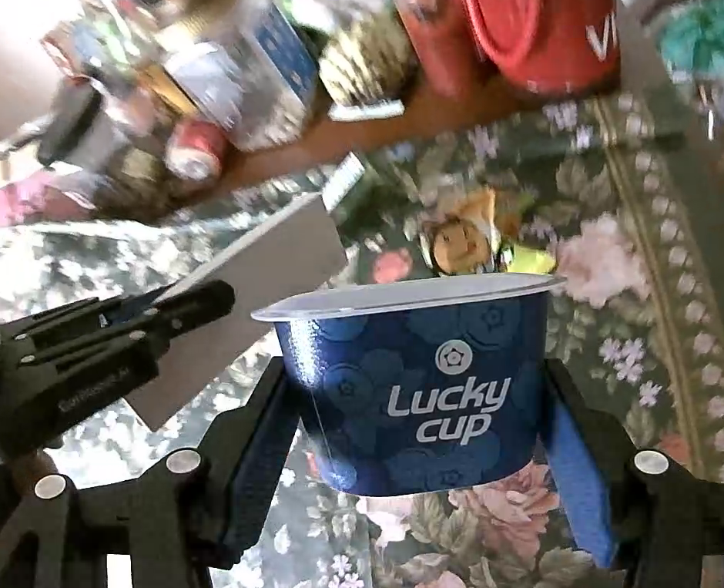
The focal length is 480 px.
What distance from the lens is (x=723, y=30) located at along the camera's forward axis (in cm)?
36.1

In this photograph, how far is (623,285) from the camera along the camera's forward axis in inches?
9.02

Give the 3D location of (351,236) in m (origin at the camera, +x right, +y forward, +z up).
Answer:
(-0.007, 0.324, 0.039)

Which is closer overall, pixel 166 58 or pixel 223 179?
pixel 166 58

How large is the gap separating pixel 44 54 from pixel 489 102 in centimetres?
75.5

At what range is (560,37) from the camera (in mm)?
240

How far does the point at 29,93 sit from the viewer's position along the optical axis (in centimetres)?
67.6

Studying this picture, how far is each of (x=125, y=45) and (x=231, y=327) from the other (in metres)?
0.366

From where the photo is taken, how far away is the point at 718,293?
0.661 ft

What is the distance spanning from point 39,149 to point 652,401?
515 mm

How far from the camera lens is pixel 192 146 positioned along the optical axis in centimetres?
40.3

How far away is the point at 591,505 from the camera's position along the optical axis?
7.0 centimetres

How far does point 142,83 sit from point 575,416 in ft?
1.586

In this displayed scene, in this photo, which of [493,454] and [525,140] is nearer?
[493,454]

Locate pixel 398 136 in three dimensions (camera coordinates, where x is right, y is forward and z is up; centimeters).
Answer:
(2.7, 35.4, 12.2)

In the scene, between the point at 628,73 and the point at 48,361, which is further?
the point at 628,73

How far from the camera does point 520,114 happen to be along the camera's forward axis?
11.65 inches

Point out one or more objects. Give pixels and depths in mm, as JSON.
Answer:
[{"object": "blue Lucky cup", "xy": [417, 381], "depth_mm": 97}]
